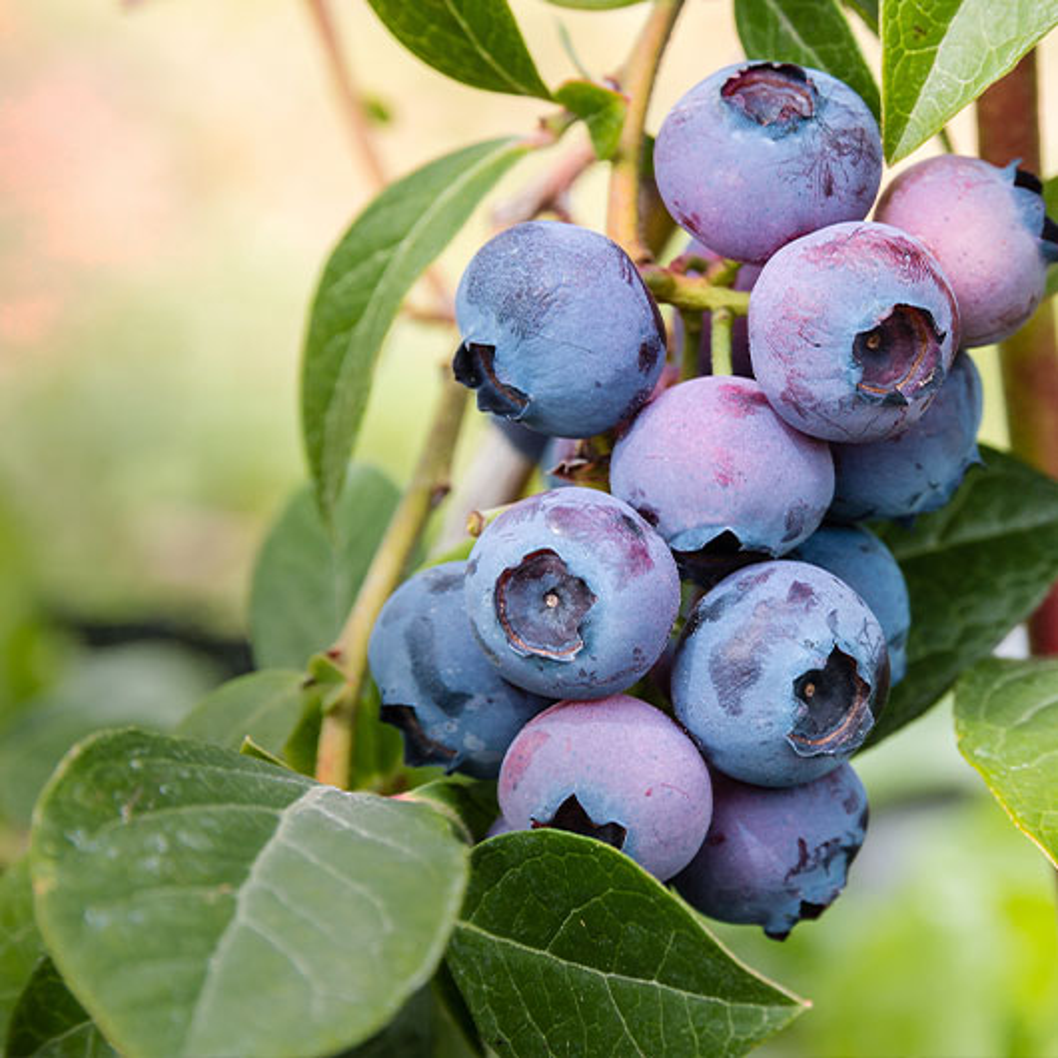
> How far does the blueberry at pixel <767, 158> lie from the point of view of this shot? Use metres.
Roughly 0.150 metres.
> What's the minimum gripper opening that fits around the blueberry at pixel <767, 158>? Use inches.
About 0.6 inches, judging by the image.
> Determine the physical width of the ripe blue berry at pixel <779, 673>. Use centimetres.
My estimate is 1.6 centimetres.
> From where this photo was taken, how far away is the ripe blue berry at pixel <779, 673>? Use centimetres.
Close to 14.5 centimetres.
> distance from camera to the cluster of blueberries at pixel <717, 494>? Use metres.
Its depth is about 0.146 metres.
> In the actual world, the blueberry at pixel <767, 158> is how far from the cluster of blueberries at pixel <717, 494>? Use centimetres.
Estimated: 2.5 centimetres.
